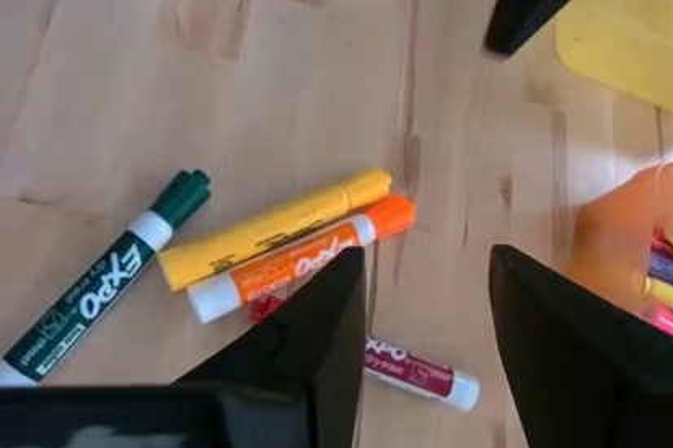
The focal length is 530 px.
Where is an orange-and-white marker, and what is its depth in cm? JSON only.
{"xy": [233, 287], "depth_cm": 23.2}
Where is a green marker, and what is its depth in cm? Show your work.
Position in the image: (82, 307)
Opposite edges: (85, 274), (114, 302)
Size in pixels = sqrt((114 - 85)**2 + (302 - 274)**2) = 40 px
Physical size ~ 1.6 cm
Distance from the camera = focal length * physical size / size in pixels = 530 * 1.6 / 40 = 21.2 cm
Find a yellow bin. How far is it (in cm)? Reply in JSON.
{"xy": [660, 46], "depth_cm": 33.4}
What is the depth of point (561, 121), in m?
0.364
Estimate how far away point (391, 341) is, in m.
0.274
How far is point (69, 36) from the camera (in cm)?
24.9
